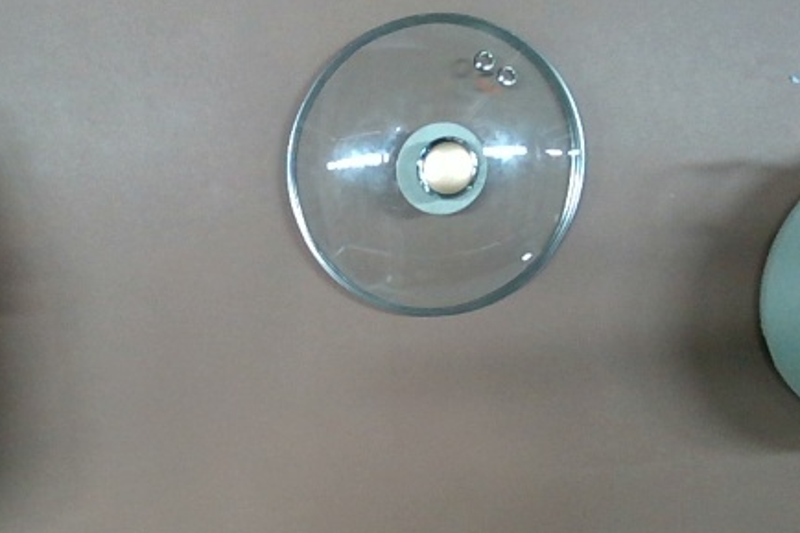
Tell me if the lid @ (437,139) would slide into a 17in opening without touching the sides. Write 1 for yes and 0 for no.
1
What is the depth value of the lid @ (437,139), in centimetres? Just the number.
53.3
